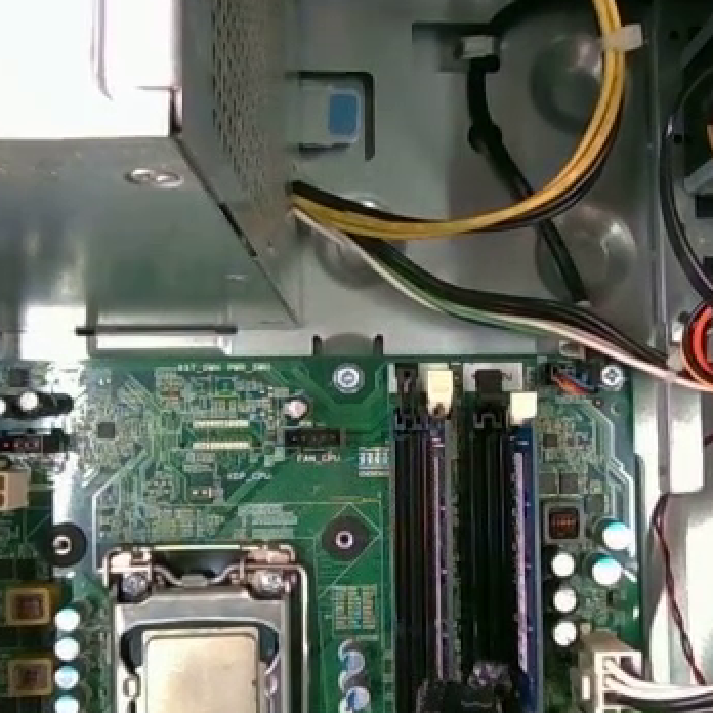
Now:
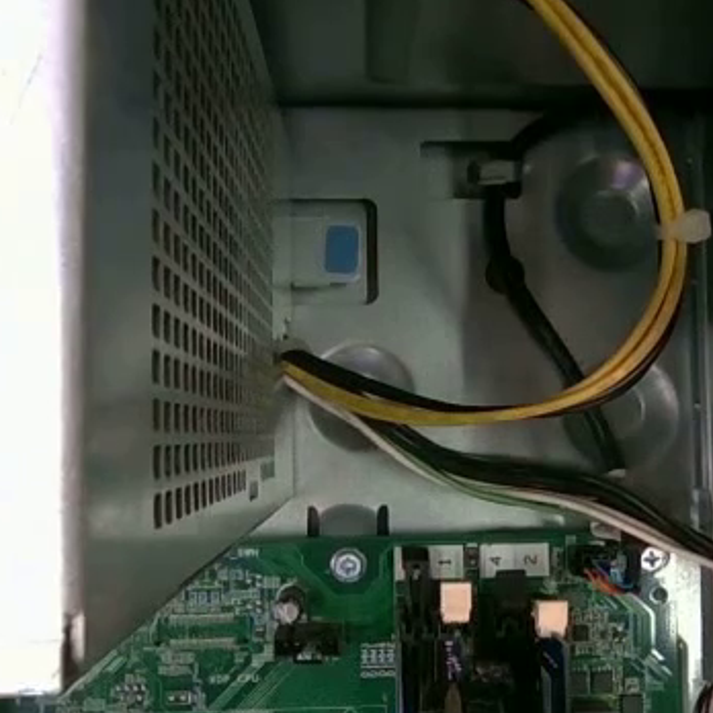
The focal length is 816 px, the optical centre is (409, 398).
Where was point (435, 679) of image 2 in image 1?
[423, 467]
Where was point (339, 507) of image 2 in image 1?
[340, 335]
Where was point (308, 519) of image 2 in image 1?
[313, 345]
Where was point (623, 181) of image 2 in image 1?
[588, 59]
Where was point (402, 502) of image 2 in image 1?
[395, 332]
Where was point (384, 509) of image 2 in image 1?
[379, 337]
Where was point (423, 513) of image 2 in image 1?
[413, 340]
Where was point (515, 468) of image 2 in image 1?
[494, 298]
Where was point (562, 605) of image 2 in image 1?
[531, 398]
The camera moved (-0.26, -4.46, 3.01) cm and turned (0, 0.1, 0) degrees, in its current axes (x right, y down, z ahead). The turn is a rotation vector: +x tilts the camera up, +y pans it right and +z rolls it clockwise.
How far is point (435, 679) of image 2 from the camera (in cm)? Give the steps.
Same point in image 1: (423, 467)
Lens distortion: small
Without the rotation = (423, 467) rotated by (0, -0.1, 0) degrees = (422, 467)
Shift in y = 467 - 679 = -212 px
Pixels from centre = 467 - 398 = 69 px
Depth = (focal length × move down - pixels from centre × move ahead) / shift = (816 × (-4.46) - 69 × 3.01) / (-212) = (-3639.36 - 207.69) / (-212) = -3847.05 / (-212) = 18.1 cm
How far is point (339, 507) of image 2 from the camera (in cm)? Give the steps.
Same point in image 1: (340, 335)
Lens distortion: small
Without the rotation = (340, 335) rotated by (0, -0.1, 0) degrees = (339, 335)
Shift in y = 335 - 507 = -172 px
Pixels from centre = 335 - 398 = -63 px
Depth = (focal length × move down - pixels from centre × move ahead) / shift = (816 × (-4.46) - (-63) × 3.01) / (-172) = (-3639.36 - (-189.63)) / (-172) = -3449.73 / (-172) = 20.1 cm
